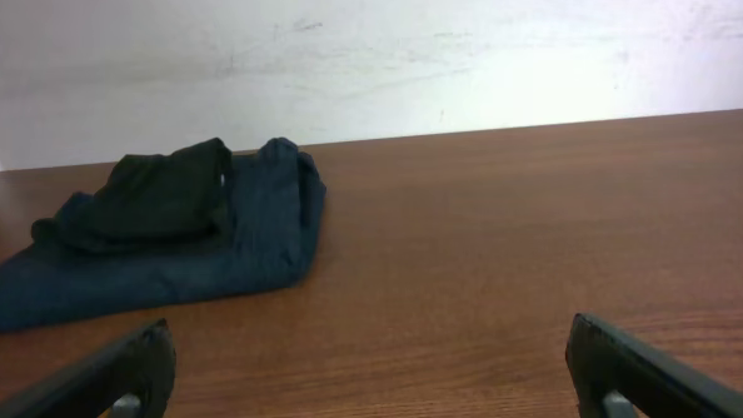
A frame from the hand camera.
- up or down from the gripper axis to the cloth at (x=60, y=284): down
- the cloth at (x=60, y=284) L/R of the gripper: left
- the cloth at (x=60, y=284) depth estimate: 321 millimetres
